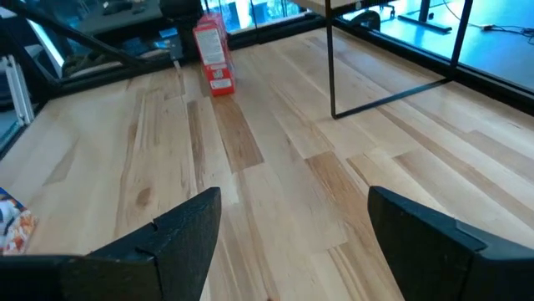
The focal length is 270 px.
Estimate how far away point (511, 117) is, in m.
0.332
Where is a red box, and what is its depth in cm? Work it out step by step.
Pixel: (210, 29)
Opposite edges: (201, 57), (228, 51)
Apparent span = sqrt((228 - 201)^2 + (57 - 51)^2) = 28 px
Physical span ≈ 4.7 cm
Distance = focal length * physical span / apparent span = 270 * 4.7 / 28 = 45.3 cm
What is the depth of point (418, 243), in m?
0.075
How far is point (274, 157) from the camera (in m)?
0.346
